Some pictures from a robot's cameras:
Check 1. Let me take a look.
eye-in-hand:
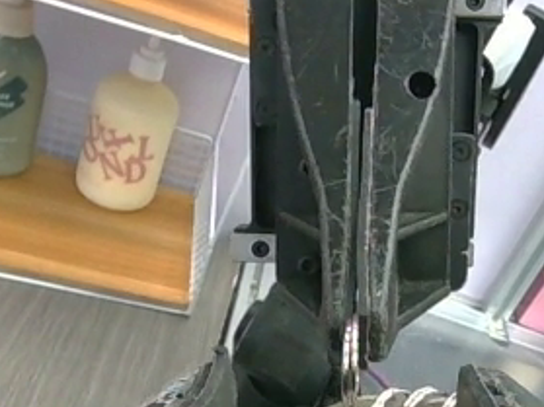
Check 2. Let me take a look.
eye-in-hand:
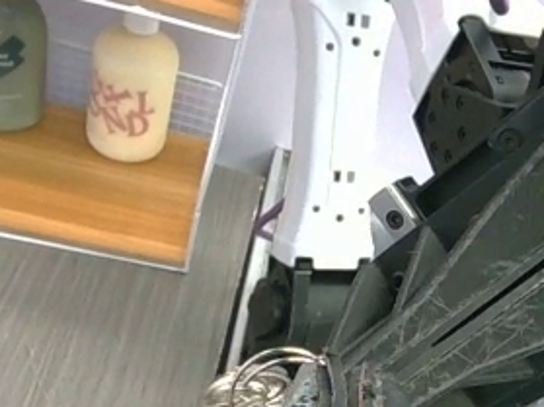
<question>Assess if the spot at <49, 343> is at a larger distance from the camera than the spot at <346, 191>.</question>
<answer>yes</answer>
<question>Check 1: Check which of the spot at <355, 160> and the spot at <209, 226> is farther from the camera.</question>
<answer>the spot at <209, 226></answer>
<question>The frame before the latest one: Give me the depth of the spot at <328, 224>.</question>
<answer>around 18.3 centimetres</answer>
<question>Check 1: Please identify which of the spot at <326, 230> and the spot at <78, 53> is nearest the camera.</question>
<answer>the spot at <326, 230></answer>
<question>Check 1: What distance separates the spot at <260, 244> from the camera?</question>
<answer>around 25.1 centimetres</answer>
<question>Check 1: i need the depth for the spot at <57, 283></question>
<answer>around 67.3 centimetres</answer>
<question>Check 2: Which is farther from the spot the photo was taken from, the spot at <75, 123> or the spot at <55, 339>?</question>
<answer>the spot at <75, 123></answer>
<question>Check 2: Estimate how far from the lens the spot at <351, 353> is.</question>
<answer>around 17.3 centimetres</answer>
